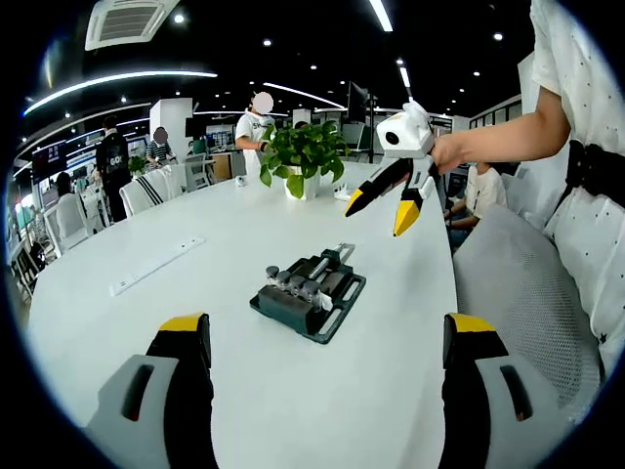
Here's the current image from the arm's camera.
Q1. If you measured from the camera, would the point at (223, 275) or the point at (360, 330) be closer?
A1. the point at (360, 330)

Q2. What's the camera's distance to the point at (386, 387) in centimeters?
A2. around 17.1 centimeters

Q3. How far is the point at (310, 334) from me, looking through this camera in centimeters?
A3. around 24.8 centimeters

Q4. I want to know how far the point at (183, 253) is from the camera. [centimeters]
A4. around 44.1 centimeters

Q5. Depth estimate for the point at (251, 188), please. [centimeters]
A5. around 108.4 centimeters

